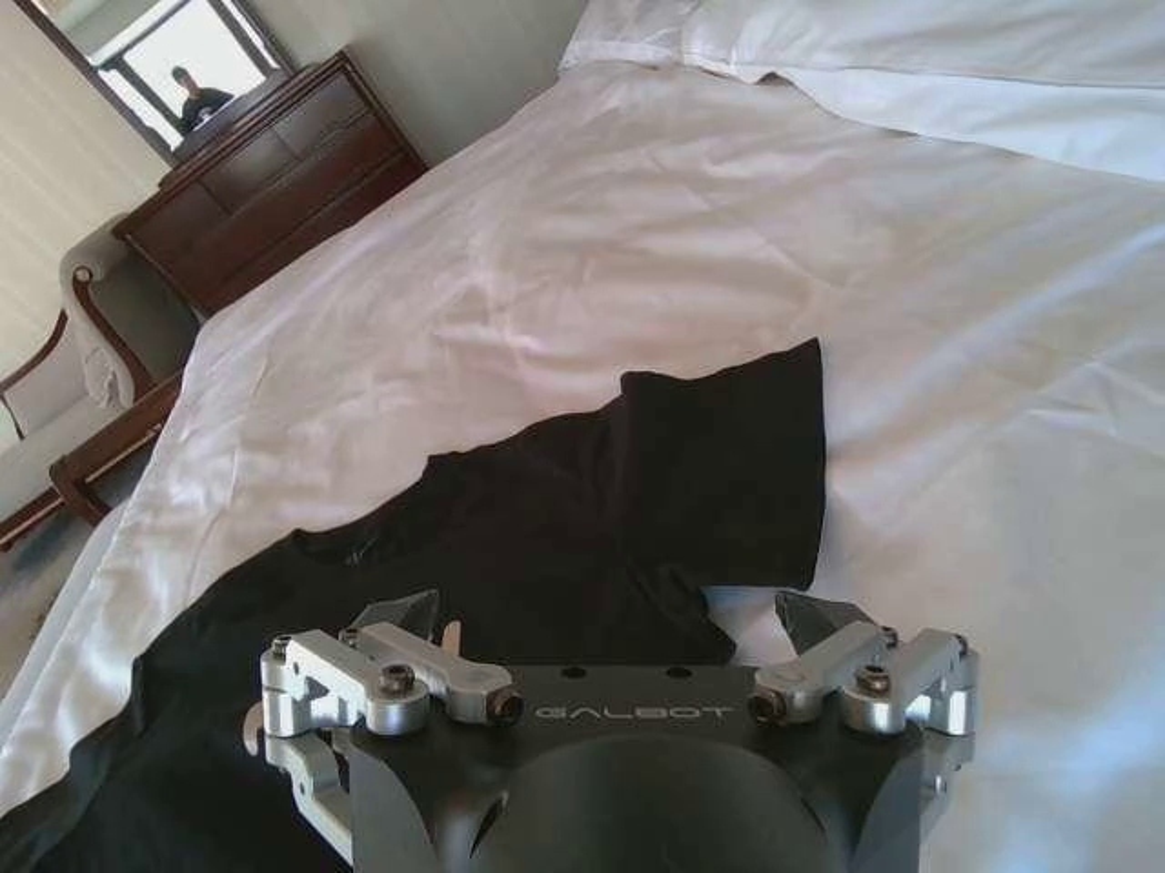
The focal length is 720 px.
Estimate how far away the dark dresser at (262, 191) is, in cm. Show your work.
Physical span ≈ 112.6 cm
Edges: (157, 266), (382, 108)
Span in the image = √((382 - 157)² + (266 - 108)²) = 275 px
Distance from the camera = focal length · physical span / span in the image = 720 · 112.6 / 275 = 294.8 cm
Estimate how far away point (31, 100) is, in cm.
291.5
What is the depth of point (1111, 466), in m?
0.311
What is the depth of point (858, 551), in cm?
36.6
